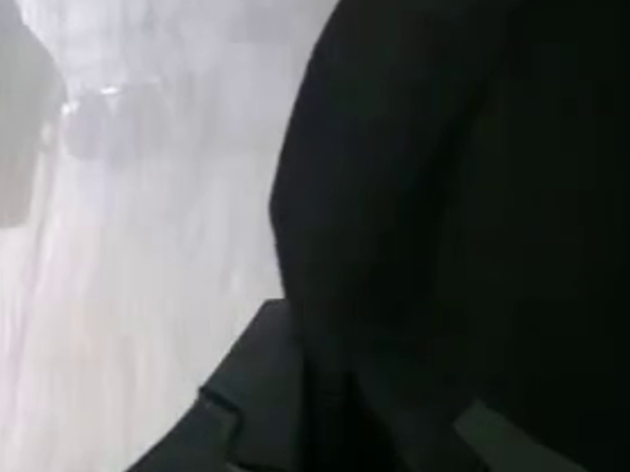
Distance of the surface at (599, 318) from the lens (metres)?
=> 0.144
What is the distance between the surface at (76, 224) and the surface at (297, 14), measured point to point (metres)?
=> 0.081
what is distance between the surface at (33, 359) and the surface at (256, 124)
[metres]
=> 0.082
Along the viewing direction, how far away is the surface at (122, 49) (metres)?
=> 0.215
How far do you reckon the surface at (49, 422) is from the surface at (122, 49) (metres)?
=> 0.109
